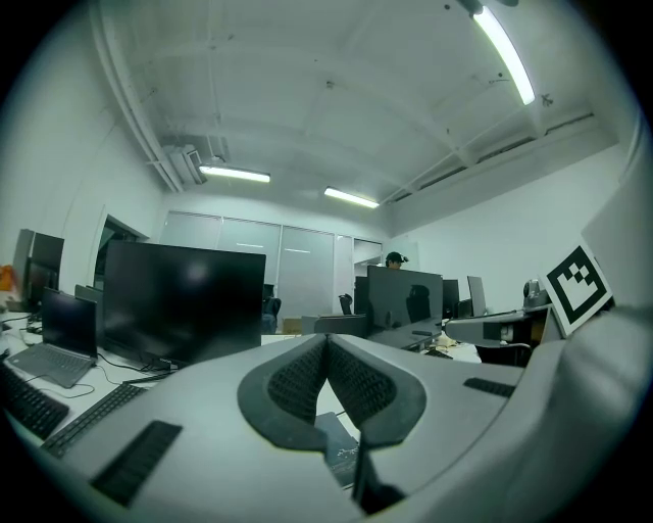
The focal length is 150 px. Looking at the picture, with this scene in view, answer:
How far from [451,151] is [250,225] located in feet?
14.48

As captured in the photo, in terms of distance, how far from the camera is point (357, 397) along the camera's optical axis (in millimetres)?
71

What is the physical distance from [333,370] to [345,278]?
3.62 metres

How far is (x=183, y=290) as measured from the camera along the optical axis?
0.35m

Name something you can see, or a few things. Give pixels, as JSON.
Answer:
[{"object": "notebook", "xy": [339, 449]}]

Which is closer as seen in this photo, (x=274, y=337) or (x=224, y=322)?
(x=224, y=322)

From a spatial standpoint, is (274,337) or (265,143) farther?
(265,143)

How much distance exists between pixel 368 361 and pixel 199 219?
3.71 m

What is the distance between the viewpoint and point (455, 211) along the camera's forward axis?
8.858 feet

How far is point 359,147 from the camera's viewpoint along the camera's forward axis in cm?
266.1

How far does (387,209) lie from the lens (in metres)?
4.76

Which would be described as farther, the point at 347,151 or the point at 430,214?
the point at 430,214

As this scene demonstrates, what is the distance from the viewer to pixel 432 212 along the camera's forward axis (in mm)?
3264

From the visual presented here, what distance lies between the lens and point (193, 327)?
34.5cm

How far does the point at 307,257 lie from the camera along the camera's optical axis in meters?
3.38

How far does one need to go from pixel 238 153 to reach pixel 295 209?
1772mm

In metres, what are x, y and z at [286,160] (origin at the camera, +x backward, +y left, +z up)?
(-3.043, 0.882, 2.125)

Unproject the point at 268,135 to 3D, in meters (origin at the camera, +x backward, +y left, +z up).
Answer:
(-2.305, 1.046, 2.224)
